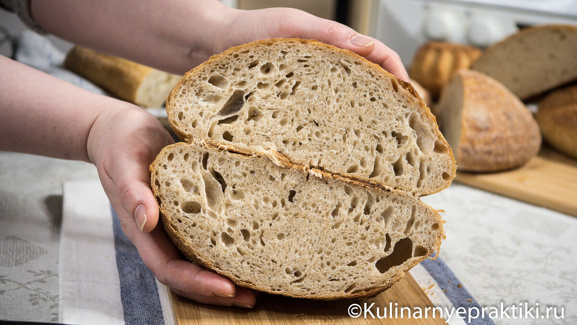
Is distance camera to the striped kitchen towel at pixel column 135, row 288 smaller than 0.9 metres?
yes
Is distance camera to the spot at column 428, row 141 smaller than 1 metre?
yes
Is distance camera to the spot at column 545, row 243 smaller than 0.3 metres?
no
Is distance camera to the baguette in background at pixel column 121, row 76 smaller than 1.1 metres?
yes
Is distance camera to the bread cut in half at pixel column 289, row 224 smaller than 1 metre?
yes
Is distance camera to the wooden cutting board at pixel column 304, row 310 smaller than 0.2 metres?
no
